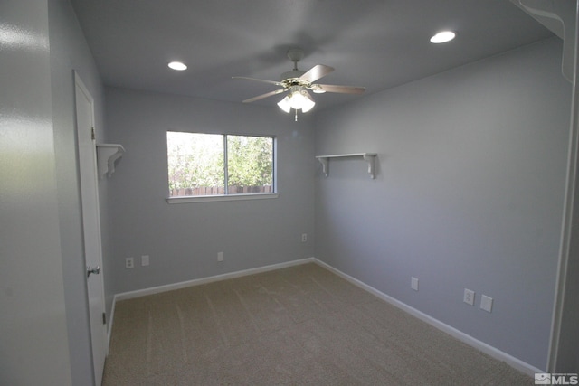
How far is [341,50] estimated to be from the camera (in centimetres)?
204

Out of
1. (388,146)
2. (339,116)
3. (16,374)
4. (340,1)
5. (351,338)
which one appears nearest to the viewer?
(16,374)

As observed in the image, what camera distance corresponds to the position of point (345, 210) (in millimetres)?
3729

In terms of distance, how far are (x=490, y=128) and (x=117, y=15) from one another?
2.76 meters

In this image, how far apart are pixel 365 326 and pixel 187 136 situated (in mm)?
3004

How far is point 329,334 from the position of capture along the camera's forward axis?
251cm

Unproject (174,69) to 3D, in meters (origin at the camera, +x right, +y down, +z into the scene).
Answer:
(-1.04, -1.11, 2.42)

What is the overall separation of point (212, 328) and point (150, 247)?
4.34 feet

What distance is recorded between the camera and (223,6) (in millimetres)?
1511

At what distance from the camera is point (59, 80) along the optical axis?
125 cm

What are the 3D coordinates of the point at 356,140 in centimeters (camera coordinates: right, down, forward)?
(86, -67, 345)

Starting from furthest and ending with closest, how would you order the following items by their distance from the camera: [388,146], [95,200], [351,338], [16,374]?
[388,146] > [351,338] > [95,200] > [16,374]

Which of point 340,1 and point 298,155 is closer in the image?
point 340,1

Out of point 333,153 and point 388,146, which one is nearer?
point 388,146

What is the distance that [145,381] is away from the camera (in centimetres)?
195

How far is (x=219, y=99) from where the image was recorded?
348cm

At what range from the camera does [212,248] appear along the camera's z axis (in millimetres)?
3613

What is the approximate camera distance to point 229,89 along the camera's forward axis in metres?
3.01

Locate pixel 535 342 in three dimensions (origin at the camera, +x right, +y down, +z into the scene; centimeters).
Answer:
(181, 110, 199)

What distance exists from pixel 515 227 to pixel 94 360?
310 cm

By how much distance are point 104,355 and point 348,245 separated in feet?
9.24

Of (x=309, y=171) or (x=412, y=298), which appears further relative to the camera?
(x=309, y=171)

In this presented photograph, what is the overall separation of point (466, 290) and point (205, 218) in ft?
9.72
